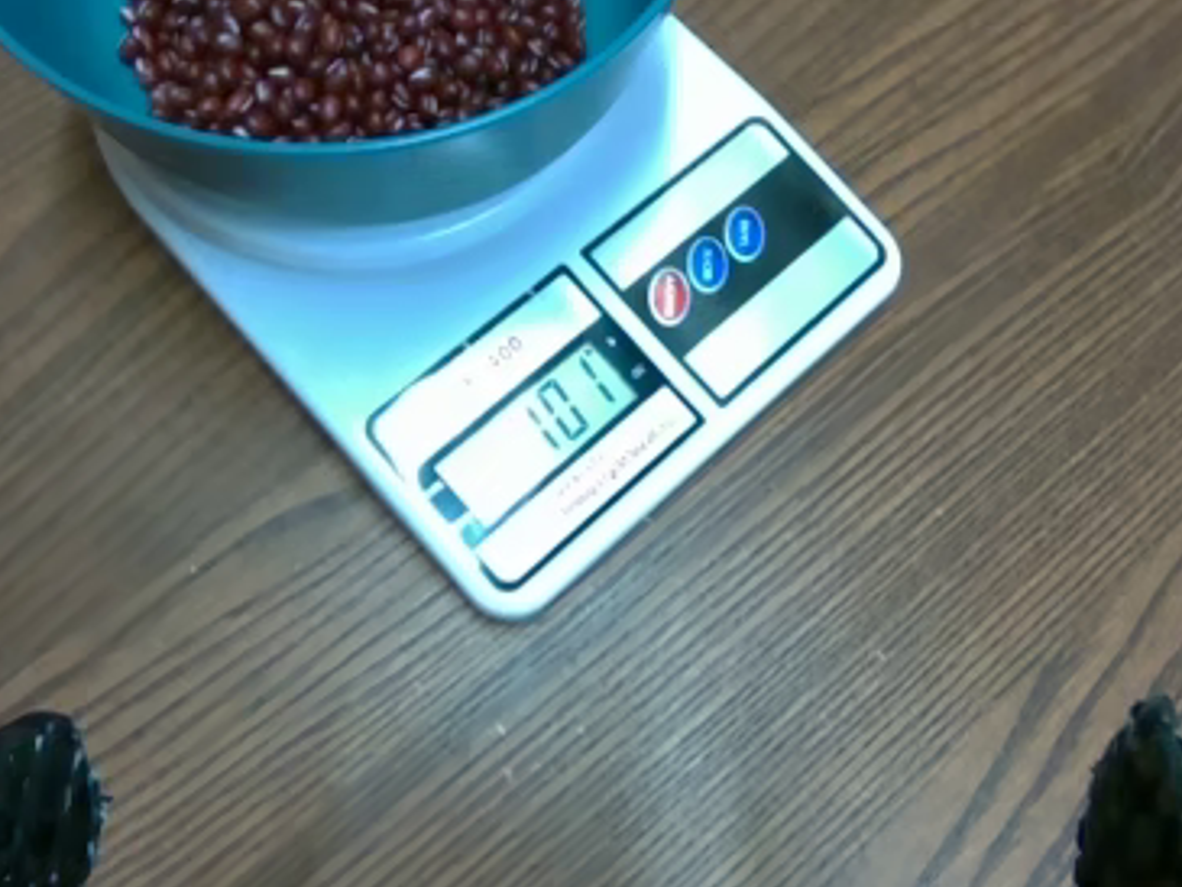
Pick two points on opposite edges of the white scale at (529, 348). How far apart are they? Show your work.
True span ≈ 14.9 cm
Edges: (298, 395), (702, 46)
Span in the image = √((702 − 298)² + (395 − 46)²) = 534 px
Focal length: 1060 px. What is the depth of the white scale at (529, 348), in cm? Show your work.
Depth = focal length × true span ÷ span in the image = 1060 × 14.9 ÷ 534 = 29.6 cm
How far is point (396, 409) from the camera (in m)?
0.26
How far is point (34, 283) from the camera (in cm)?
28.7
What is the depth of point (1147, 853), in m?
0.09
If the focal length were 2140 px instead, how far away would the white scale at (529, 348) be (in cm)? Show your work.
Depth = focal length × true span ÷ span in the image = 2140 × 14.9 ÷ 534 = 59.7 cm
